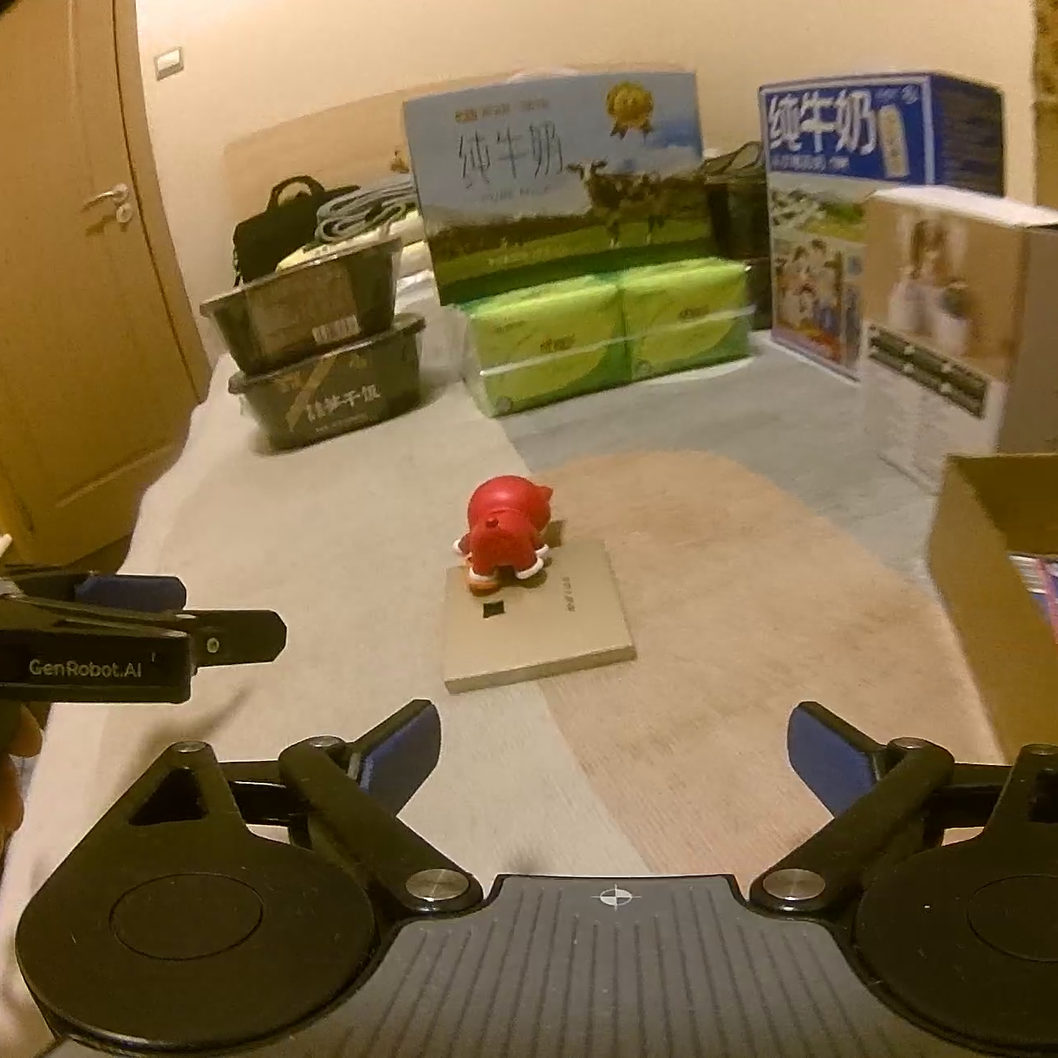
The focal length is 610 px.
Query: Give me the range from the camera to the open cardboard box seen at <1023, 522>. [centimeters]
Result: 27.2 centimeters.
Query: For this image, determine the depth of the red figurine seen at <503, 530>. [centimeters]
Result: 29.5 centimeters.
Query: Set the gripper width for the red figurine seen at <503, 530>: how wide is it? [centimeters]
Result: 4.2 centimeters.
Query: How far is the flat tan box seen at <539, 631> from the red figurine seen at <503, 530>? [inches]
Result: 2.1 inches.
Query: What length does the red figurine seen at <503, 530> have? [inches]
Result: 2.5 inches.
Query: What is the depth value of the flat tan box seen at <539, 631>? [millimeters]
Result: 282 millimeters.
